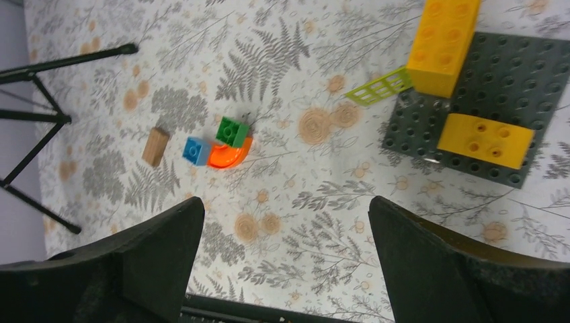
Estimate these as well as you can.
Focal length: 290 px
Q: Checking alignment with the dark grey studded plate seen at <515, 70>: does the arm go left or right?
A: Right
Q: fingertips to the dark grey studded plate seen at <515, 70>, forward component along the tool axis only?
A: About 14.2 cm
